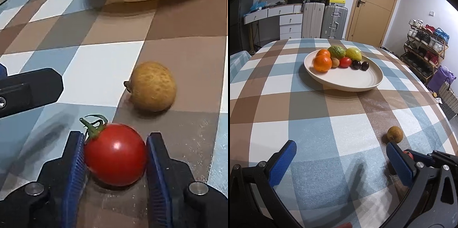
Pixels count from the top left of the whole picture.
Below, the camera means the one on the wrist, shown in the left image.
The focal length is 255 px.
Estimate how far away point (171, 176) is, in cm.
8.6
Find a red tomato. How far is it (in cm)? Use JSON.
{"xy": [116, 159], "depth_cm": 11.0}
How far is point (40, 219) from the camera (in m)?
0.067
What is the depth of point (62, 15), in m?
0.294
